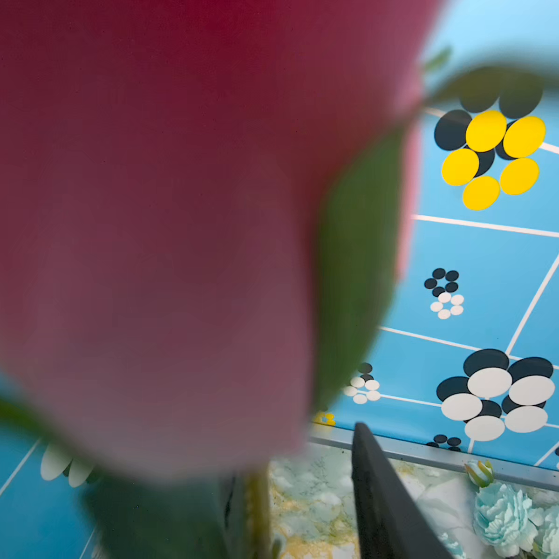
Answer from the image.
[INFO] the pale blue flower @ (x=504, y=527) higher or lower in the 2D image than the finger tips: lower
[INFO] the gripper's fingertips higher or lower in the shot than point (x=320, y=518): higher
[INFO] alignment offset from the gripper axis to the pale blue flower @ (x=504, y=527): right 24.8 centimetres / down 33.5 centimetres
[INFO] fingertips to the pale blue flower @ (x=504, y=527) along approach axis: 13.2 centimetres
